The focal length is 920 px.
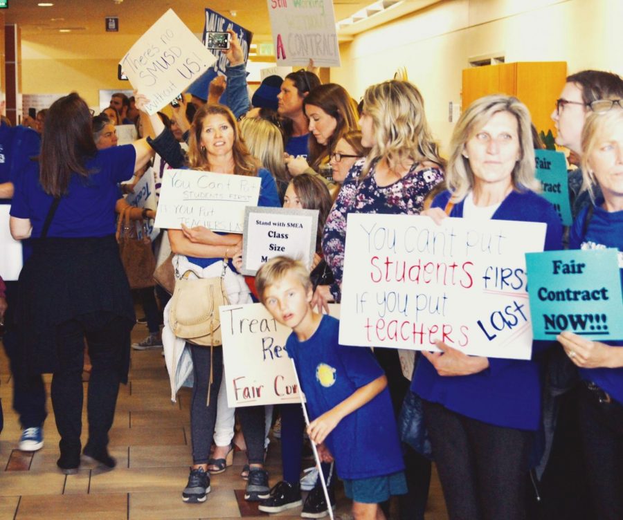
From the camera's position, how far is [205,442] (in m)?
3.81

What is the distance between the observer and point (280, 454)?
4.38m

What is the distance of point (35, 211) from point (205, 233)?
0.73 meters

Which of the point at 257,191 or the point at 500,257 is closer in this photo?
the point at 500,257

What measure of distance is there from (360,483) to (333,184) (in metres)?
1.45

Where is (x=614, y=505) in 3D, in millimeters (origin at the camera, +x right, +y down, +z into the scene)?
(763, 620, 2318)

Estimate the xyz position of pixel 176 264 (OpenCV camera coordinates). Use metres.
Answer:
(-0.57, 0.02, 3.89)

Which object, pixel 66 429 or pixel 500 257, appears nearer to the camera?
pixel 500 257

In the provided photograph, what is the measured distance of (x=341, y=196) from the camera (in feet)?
10.8

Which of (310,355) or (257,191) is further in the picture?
(257,191)

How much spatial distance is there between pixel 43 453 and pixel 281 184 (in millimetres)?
1688

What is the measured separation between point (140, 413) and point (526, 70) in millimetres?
5366

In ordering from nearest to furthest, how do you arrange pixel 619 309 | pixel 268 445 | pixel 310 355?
pixel 619 309 → pixel 310 355 → pixel 268 445

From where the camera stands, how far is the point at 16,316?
4.07 metres

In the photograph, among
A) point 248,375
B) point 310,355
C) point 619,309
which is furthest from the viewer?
point 248,375

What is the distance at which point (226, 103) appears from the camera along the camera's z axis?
221 inches

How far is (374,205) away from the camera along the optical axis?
10.2ft

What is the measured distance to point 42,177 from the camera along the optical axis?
380 centimetres

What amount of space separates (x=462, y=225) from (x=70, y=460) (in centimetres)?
240

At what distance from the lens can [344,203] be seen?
129 inches

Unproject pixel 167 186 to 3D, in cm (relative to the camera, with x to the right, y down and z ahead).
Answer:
(-60, -31, 384)

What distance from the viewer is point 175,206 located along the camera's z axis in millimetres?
3832

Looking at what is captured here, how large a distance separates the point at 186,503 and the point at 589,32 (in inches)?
246
